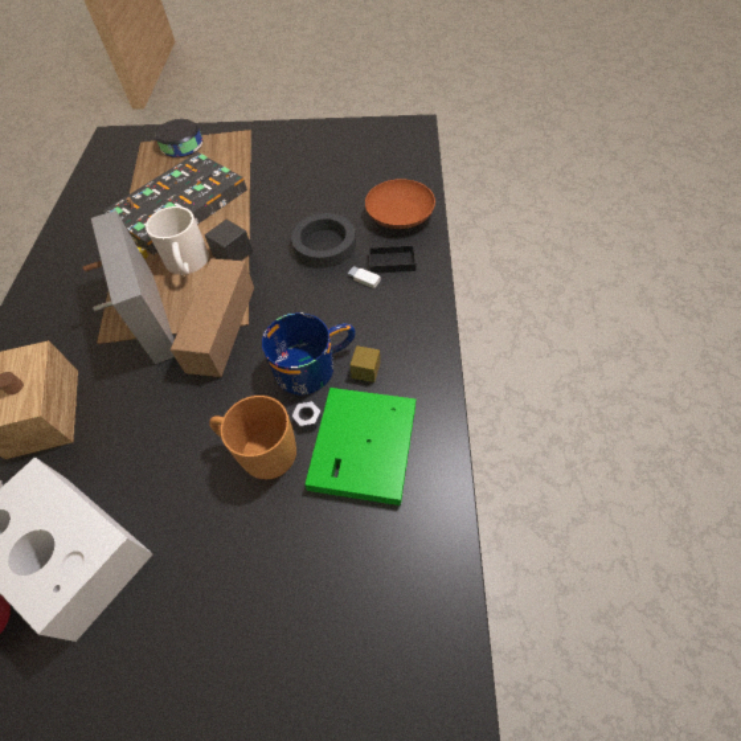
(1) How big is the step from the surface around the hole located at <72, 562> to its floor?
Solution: 0.6 cm
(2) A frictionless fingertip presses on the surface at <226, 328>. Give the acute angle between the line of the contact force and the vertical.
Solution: 89°
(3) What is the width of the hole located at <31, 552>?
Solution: 4.6 cm
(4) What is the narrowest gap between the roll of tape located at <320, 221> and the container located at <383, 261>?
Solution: 2.6 cm
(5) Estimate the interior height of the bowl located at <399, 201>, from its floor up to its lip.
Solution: 2.4 cm
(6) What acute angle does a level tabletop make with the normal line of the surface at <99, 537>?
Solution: 90°
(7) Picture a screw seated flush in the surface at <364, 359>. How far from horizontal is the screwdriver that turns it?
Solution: 89°
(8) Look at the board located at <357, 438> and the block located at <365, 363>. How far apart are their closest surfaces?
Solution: 2.8 cm
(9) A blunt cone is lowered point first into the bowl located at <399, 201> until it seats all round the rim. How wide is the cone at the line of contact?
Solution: 11.4 cm
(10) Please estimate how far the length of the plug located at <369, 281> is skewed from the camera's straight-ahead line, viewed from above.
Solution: 55°
